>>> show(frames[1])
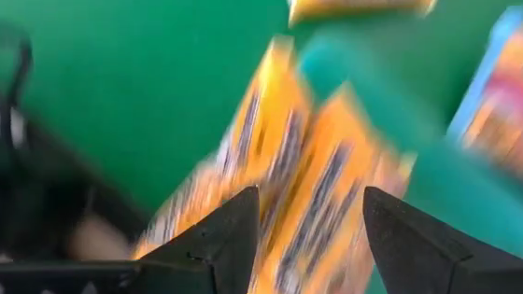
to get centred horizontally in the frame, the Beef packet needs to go left.
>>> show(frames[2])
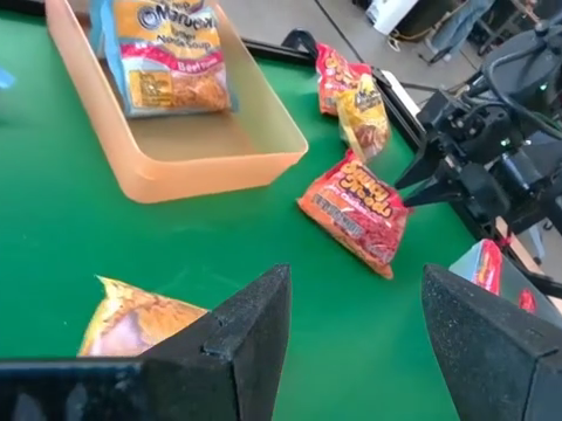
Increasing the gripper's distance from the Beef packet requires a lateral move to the right.
